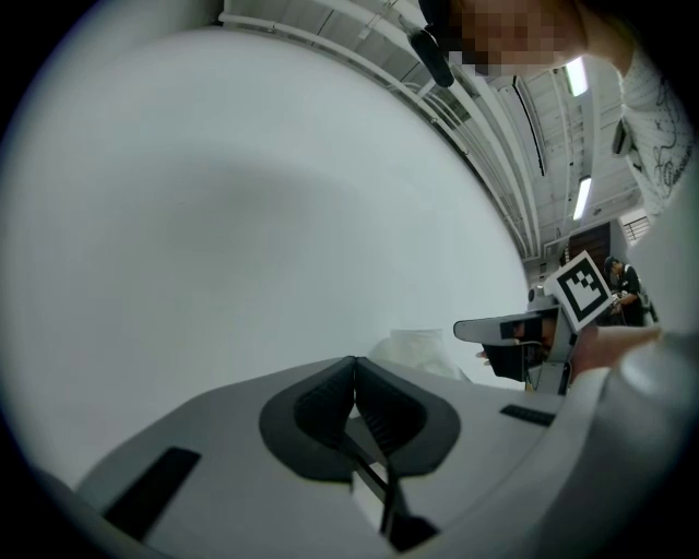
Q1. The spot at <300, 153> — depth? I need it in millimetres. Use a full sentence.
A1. From the viewpoint of this photo, the spot at <300, 153> is 201 mm away.

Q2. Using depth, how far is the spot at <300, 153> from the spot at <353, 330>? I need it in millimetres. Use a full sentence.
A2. In the real scene, the spot at <300, 153> and the spot at <353, 330> are separated by 254 mm, point to point.

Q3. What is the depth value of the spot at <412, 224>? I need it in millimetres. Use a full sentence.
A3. The distance from the camera to the spot at <412, 224> comes out to 298 mm.

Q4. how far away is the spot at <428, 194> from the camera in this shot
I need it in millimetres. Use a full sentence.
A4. The spot at <428, 194> has a depth from the camera of 384 mm.

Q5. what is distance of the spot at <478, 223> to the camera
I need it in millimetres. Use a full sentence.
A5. Looking through the camera, the spot at <478, 223> is about 615 mm away.

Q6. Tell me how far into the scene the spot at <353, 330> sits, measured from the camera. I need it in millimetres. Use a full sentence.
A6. The camera is separated from the spot at <353, 330> by 179 mm.

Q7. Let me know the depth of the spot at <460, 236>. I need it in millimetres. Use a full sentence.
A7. The camera is separated from the spot at <460, 236> by 431 mm.

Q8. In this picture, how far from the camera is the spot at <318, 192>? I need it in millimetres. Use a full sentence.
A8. Seen from the camera, the spot at <318, 192> lies at a depth of 201 mm.

